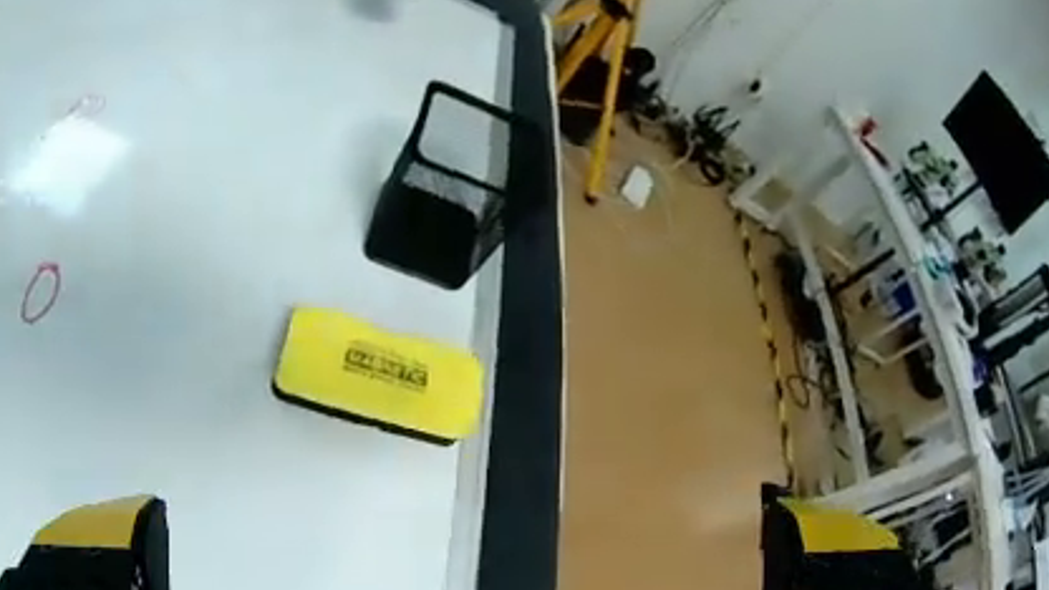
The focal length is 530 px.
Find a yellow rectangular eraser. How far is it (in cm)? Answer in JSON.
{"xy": [349, 369], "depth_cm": 26.3}
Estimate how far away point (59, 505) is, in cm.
18.1
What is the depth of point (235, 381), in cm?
25.7
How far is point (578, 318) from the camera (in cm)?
151.1
